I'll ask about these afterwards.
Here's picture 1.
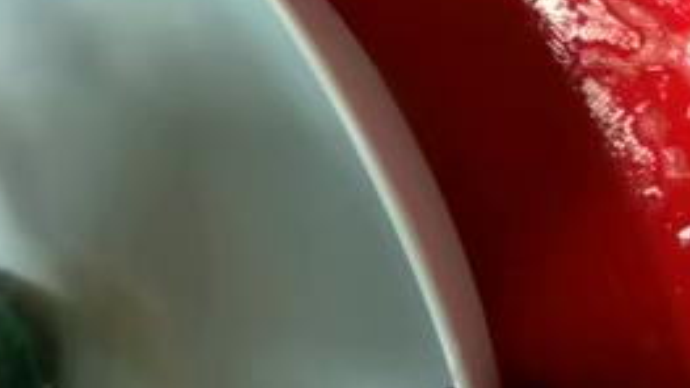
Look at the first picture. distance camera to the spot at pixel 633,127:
8.2 centimeters
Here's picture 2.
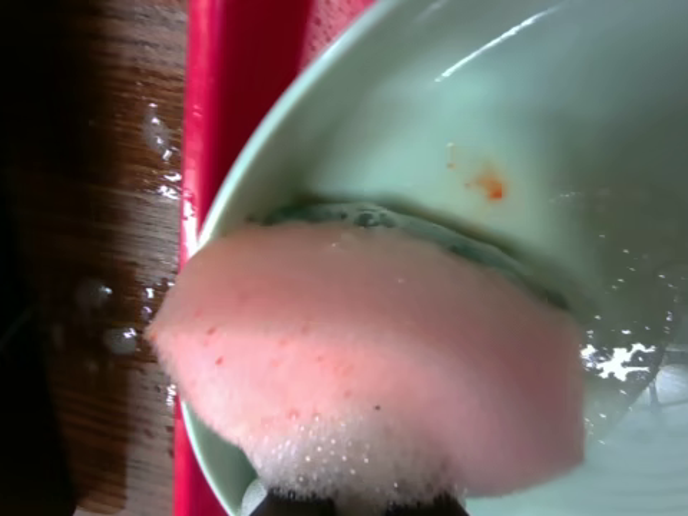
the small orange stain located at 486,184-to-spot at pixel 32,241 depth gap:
3.1 centimeters
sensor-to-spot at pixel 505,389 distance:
6.7 centimeters
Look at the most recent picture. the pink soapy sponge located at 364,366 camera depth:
6.5 centimeters
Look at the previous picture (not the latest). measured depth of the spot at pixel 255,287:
11.3 centimeters
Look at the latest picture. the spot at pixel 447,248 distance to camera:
7.5 centimeters
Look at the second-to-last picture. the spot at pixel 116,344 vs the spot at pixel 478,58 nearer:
the spot at pixel 478,58
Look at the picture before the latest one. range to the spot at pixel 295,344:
11.0 centimeters
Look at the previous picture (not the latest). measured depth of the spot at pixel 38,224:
14.2 centimeters
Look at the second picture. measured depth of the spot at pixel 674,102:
6.3 centimeters
